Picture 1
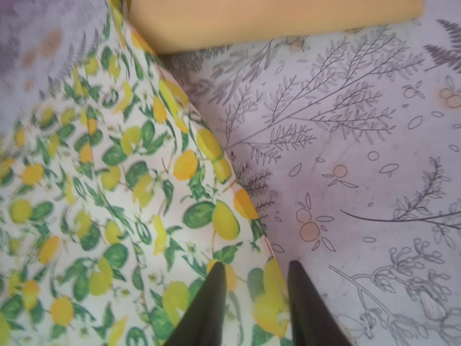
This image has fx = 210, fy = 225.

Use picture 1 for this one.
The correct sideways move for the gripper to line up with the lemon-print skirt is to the left.
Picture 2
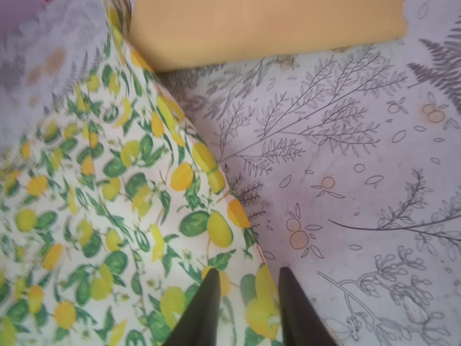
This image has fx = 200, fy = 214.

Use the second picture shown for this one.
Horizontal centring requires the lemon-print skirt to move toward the right.
